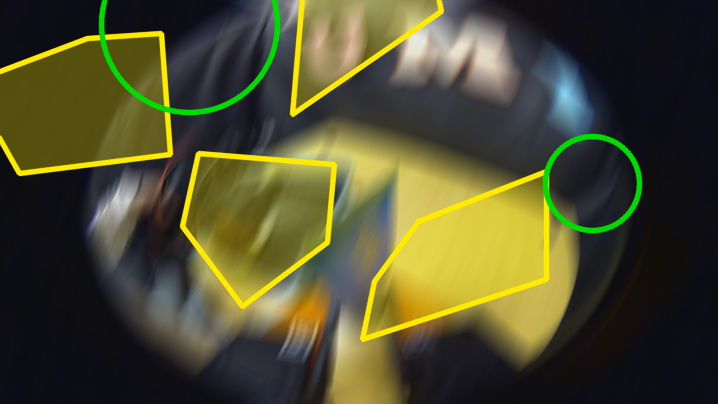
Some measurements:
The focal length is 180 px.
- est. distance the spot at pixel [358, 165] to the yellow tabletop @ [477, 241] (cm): 40.9
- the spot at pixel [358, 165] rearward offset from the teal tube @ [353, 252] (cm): 47.1
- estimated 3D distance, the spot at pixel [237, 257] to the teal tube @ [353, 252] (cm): 34.3
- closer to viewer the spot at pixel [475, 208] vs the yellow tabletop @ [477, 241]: yellow tabletop @ [477, 241]
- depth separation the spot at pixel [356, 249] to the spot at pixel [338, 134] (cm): 67.2
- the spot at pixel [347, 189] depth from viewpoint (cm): 35.6
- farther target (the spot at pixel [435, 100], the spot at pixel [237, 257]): spot at pixel [435, 100]
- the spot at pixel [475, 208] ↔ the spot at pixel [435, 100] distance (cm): 36.5
